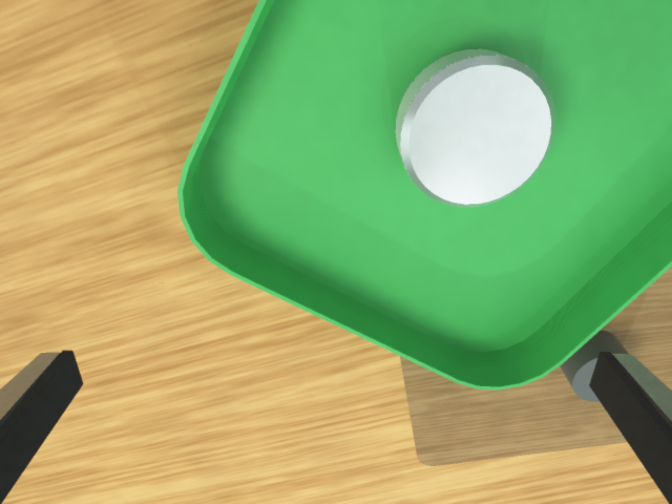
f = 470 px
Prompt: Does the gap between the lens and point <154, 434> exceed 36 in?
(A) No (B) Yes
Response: A

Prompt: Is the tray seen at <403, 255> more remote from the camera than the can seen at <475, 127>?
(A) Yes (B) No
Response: A

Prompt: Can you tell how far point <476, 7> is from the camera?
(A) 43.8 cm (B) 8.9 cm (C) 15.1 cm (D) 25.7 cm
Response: D

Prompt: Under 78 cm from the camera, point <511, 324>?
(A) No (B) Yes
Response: B

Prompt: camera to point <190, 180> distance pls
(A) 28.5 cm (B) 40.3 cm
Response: A

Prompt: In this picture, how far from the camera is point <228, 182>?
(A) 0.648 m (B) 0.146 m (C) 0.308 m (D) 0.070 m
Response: C

